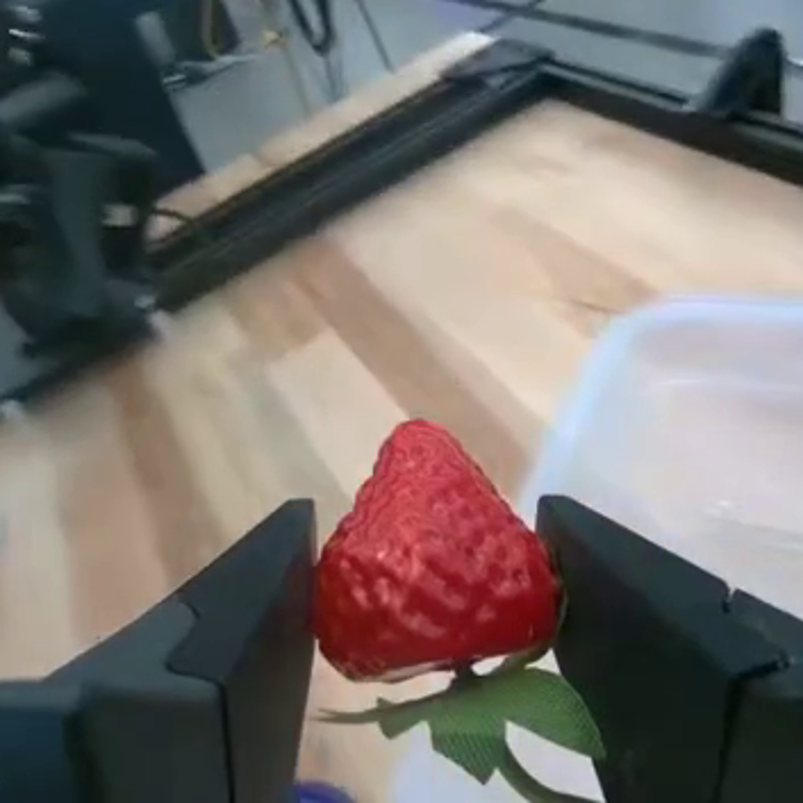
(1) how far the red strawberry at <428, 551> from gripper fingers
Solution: about 0.017 meters
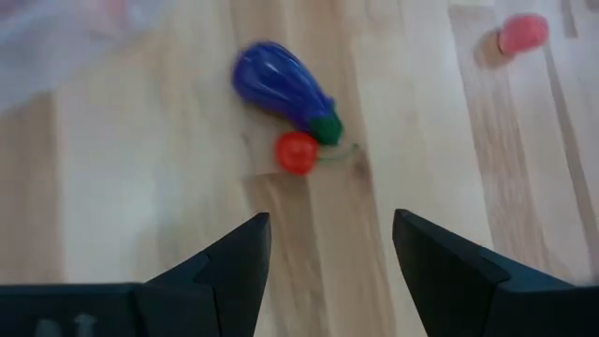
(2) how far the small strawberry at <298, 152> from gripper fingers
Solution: about 0.070 meters
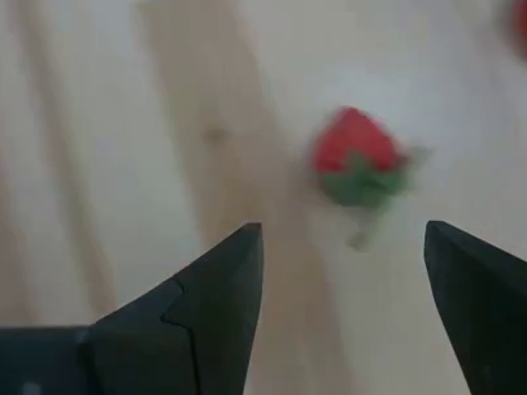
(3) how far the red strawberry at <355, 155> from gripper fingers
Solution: about 0.032 meters
